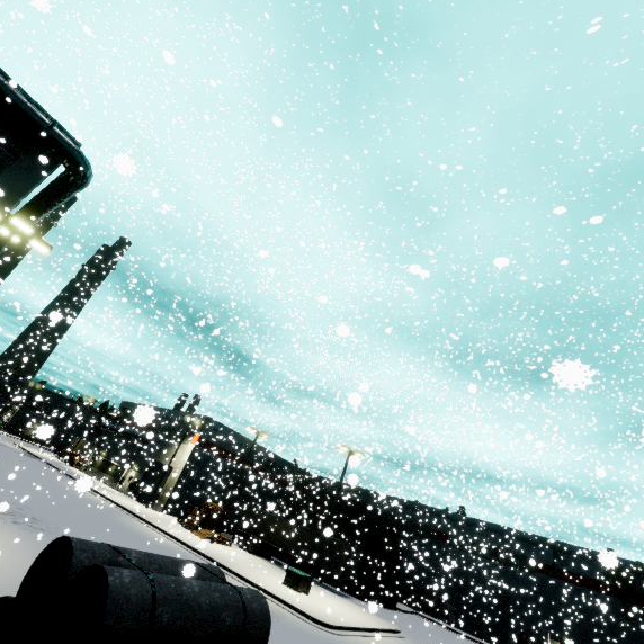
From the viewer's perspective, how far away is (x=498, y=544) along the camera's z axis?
38294 millimetres

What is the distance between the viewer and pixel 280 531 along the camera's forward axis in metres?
36.3

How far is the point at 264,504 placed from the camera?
49008 millimetres

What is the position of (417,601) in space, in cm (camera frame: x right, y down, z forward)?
(1077, 3164, 3907)

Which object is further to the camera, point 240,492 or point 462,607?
point 240,492

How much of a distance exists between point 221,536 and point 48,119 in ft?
108

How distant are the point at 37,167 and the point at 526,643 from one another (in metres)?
48.9

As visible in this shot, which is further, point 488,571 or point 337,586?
point 488,571

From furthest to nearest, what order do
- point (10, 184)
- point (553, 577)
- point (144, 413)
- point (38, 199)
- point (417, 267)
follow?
point (553, 577) → point (38, 199) → point (10, 184) → point (417, 267) → point (144, 413)

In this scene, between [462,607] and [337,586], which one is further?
[462,607]

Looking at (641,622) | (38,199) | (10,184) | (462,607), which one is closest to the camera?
(10,184)

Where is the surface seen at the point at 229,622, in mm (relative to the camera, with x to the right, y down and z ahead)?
(-1041, 3387, 3932)

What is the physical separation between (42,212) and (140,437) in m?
34.9

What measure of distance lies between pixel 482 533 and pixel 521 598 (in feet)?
21.4

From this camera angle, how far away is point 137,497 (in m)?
41.9

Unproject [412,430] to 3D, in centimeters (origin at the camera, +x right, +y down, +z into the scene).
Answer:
(168, 202, 651)

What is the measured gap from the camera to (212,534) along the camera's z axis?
103ft

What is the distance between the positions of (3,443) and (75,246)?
62.3m

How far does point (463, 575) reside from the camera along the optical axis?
38249mm

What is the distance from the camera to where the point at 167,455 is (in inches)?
1698

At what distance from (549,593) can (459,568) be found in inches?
341

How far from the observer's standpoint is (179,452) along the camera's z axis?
42.2 meters

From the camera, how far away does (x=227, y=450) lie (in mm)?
44948
